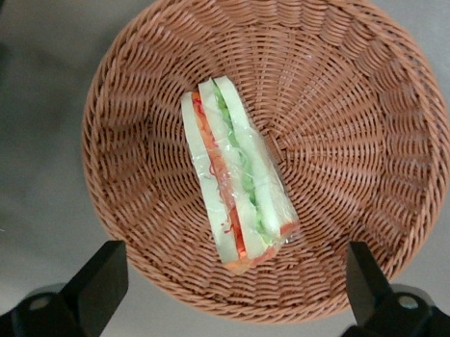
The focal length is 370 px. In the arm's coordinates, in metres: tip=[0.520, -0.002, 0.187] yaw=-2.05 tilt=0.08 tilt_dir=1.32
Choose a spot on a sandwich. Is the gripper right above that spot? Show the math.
Sandwich: pixel (251, 211)
Going straight down, the gripper lands at: (259, 180)
Offset right in the image ≈ -0.005 m
Offset up in the image ≈ -0.016 m
Image right, in the arm's axes = (cos(yaw), sin(yaw)) = (cos(-2.05), sin(-2.05)) = (-0.461, -0.887)
Image up, in the arm's axes = (-sin(yaw), cos(yaw)) = (0.887, -0.461)
Move = offset right × image right + offset up × image up = -0.005 × (-0.461, -0.887) + (-0.016) × (0.887, -0.461) = (-0.012, 0.012) m
Goal = tip + move = (0.520, -0.002) + (-0.012, 0.012) = (0.508, 0.010) m
Distance to move = √((-0.012)² + 0.012²) = 0.017 m
Lined up (within 0.02 m)? 0.017 < 0.02, so yes
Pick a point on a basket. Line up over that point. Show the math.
Basket: pixel (336, 84)
Going straight down, the gripper lands at: (259, 180)
Offset right in the image ≈ 0.058 m
Offset up in the image ≈ 0.058 m
Image right, in the arm's axes = (cos(yaw), sin(yaw)) = (cos(-2.05), sin(-2.05)) = (-0.461, -0.887)
Image up, in the arm's axes = (-sin(yaw), cos(yaw)) = (0.887, -0.461)
Move = offset right × image right + offset up × image up = 0.058 × (-0.461, -0.887) + 0.058 × (0.887, -0.461) = (0.025, -0.078) m
Goal = tip + move = (0.520, -0.002) + (0.025, -0.078) = (0.545, -0.080) m
Distance to move = √(0.025² + (-0.078)²) = 0.082 m
Lined up already (within 0.02 m)? 0.082 ≥ 0.02, so no
